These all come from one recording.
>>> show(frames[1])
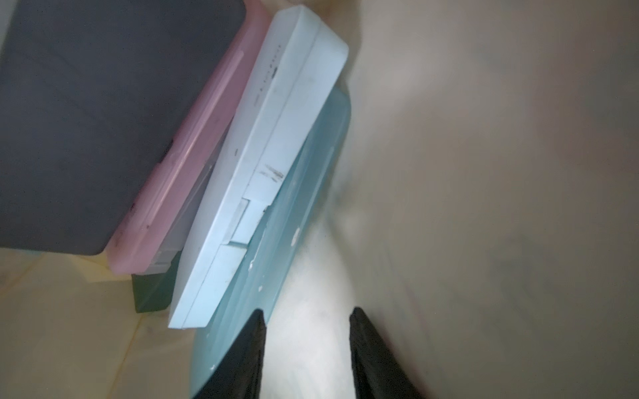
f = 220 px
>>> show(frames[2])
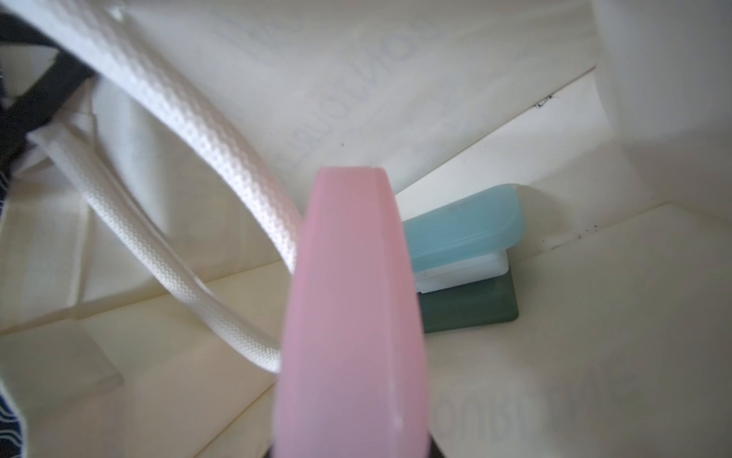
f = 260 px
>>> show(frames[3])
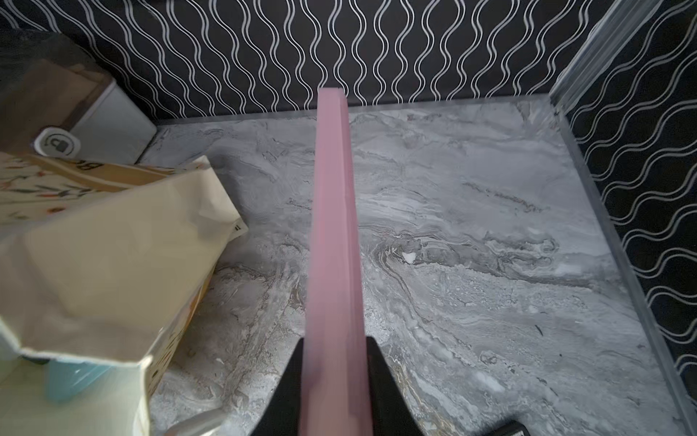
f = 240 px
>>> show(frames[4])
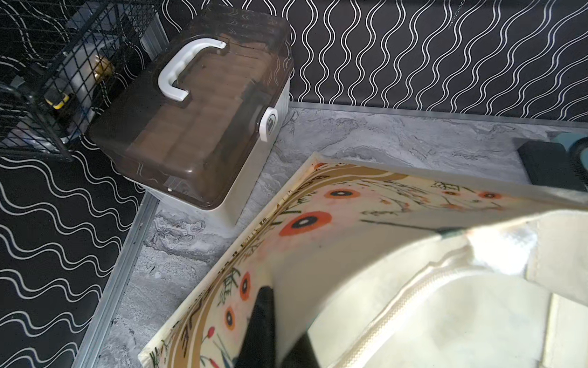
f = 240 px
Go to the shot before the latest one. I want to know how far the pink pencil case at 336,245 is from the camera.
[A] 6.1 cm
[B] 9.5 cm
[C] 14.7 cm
B
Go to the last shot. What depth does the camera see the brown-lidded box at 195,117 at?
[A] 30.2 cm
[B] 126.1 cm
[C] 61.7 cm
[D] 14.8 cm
A
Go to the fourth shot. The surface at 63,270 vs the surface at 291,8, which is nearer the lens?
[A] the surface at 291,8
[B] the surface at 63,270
B
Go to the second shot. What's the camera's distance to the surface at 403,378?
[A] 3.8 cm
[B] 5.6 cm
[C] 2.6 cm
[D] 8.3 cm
B
